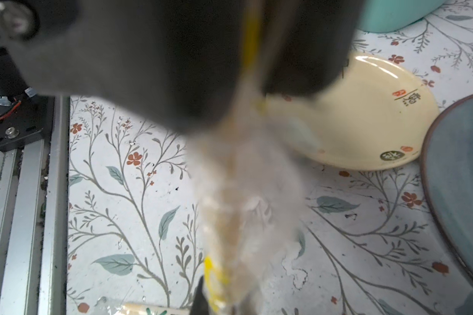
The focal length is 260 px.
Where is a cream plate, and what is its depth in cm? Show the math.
Pixel: (361, 125)
Opposite edges: (297, 150), (424, 85)
Span in the image = sqrt((424 - 297)**2 + (150 - 85)**2) = 143 px
Real span ~ 14.1 cm
Distance = focal length * real span / span in the image = 260 * 14.1 / 143 = 25.6 cm
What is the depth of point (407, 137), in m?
0.226
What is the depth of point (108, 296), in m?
0.185
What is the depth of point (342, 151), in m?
0.230
